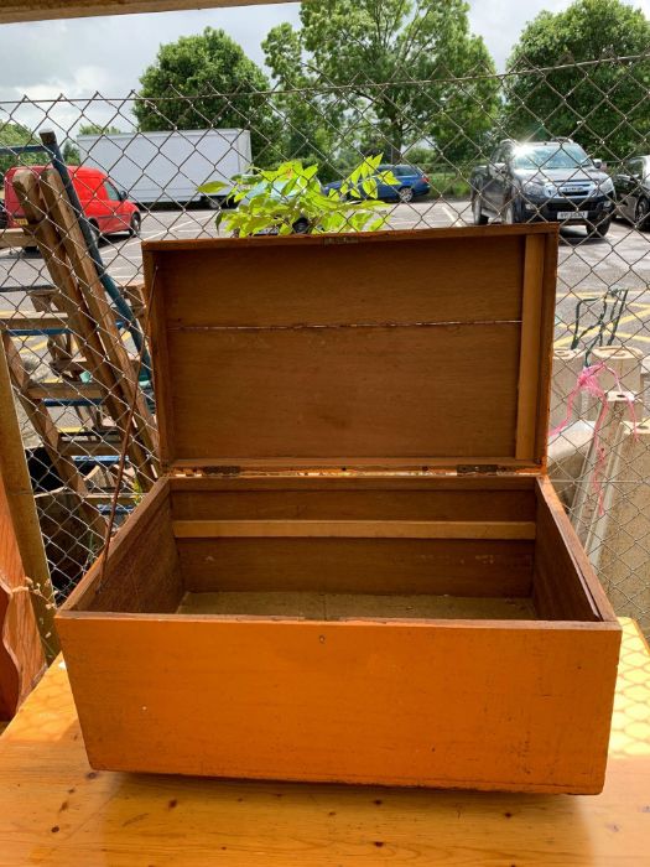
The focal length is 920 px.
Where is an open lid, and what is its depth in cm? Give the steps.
Position in the image: (354, 347)
Edges: (154, 354), (551, 343)
Span in the image = sqrt((551 - 154)**2 + (354 - 343)**2) = 397 px
Physical span ~ 76.1 cm
Distance from the camera = focal length * physical span / span in the image = 920 * 76.1 / 397 = 176.4 cm
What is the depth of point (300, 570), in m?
1.914
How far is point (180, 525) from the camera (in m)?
1.855
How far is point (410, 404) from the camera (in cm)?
178.9
